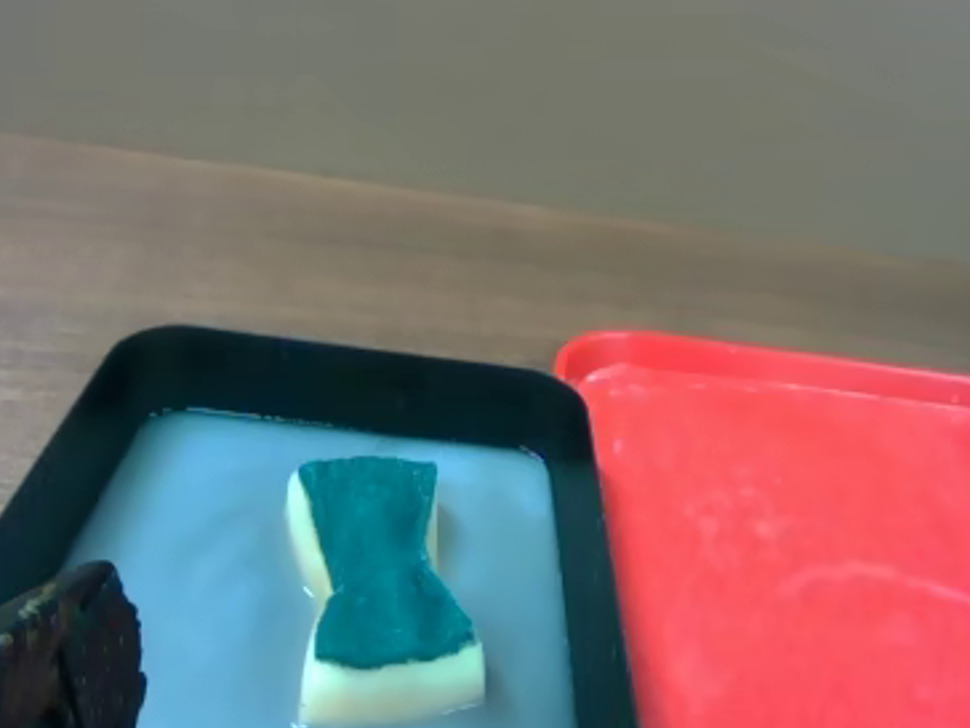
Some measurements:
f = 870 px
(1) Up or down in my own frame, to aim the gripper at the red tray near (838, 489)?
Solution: down
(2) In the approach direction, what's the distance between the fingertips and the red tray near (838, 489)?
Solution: 25.6 centimetres
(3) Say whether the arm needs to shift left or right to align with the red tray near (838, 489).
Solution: right
